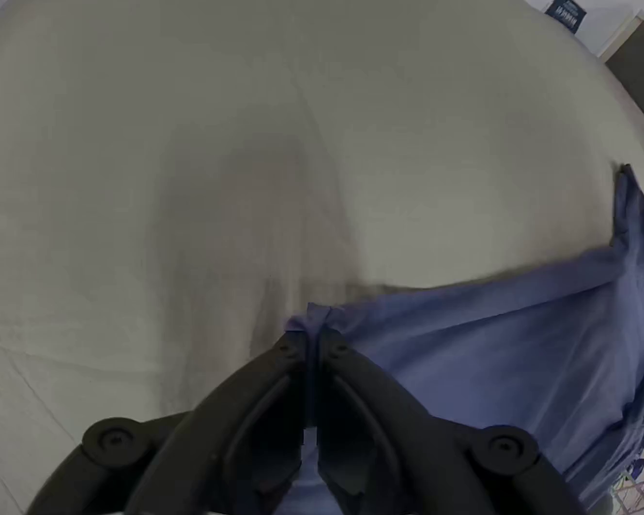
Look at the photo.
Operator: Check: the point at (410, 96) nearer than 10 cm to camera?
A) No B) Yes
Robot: A
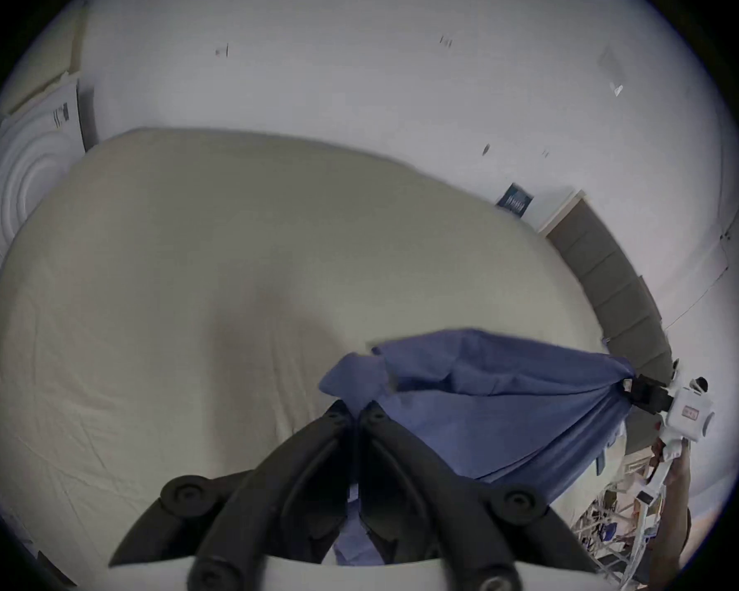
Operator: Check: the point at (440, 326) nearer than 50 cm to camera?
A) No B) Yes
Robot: B
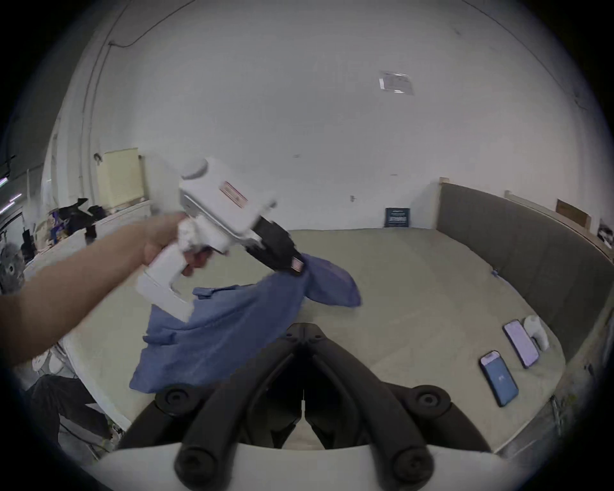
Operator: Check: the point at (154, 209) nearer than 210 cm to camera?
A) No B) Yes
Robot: B
